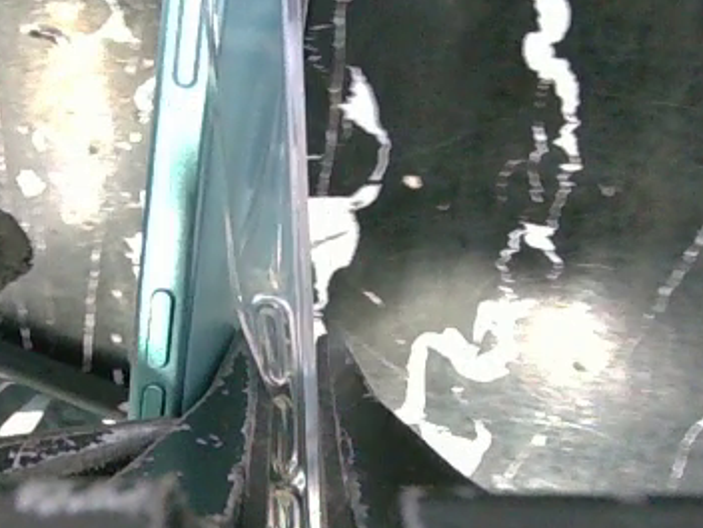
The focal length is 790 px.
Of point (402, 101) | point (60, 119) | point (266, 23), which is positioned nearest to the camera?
point (266, 23)

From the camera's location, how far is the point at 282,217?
0.095 metres

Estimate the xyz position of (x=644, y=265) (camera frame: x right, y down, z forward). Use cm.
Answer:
(5.8, 0.0, 15.9)

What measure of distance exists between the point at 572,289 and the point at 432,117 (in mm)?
46

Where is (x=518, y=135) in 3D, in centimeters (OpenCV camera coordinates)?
(3.3, -2.6, 15.6)

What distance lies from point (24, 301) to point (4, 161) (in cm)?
4.0

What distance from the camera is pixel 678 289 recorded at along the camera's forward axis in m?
0.159

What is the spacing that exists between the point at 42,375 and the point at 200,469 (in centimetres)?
13.9

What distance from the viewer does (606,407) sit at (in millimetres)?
174

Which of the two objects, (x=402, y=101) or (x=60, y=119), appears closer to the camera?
(x=402, y=101)

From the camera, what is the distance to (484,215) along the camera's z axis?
0.165 m

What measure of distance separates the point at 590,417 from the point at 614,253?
39 mm

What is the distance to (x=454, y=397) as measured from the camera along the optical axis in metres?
0.183

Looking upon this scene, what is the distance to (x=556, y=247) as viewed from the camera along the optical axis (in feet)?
0.535

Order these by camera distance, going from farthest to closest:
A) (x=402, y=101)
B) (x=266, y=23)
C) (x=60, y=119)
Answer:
(x=60, y=119)
(x=402, y=101)
(x=266, y=23)

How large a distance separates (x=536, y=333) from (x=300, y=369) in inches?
3.25

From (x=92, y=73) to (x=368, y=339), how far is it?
8.9cm

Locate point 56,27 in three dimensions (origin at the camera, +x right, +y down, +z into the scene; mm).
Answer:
(-68, -55, 176)

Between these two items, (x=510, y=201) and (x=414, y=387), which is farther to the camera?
(x=414, y=387)

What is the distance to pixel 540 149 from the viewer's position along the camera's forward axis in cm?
15.6

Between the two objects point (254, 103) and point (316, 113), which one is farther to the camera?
point (316, 113)

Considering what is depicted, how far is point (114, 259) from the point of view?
196 millimetres

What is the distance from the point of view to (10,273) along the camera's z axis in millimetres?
147
